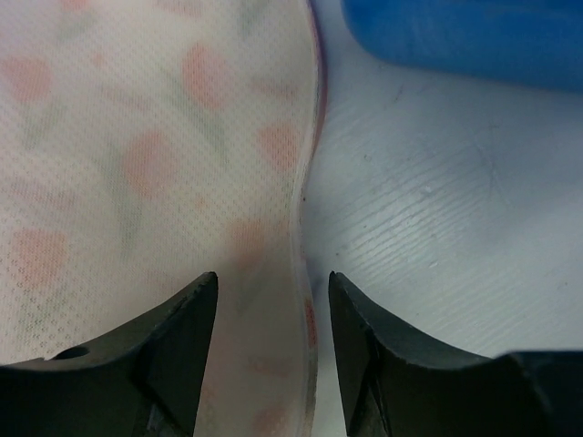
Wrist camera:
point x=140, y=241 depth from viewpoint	0.165 metres.
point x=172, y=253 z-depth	0.166 metres.
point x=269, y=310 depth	0.167 metres.
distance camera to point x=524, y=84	0.153 metres.
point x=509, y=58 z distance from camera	0.143 metres.
